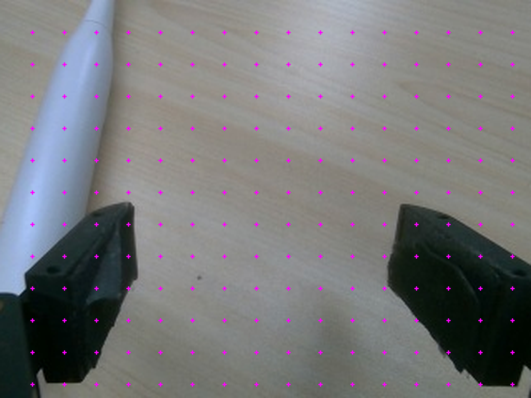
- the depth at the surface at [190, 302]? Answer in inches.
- 5.0 inches
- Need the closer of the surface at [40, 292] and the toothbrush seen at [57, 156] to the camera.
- the surface at [40, 292]
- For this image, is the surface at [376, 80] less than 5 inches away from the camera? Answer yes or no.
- no
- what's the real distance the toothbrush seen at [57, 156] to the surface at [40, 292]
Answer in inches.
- 3.3 inches
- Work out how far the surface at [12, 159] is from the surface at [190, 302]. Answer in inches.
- 4.0 inches
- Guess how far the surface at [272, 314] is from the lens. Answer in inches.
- 5.1 inches
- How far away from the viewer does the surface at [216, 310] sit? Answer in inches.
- 5.0 inches
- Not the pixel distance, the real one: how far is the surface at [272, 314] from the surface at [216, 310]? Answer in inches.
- 0.8 inches
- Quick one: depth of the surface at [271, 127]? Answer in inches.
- 6.8 inches
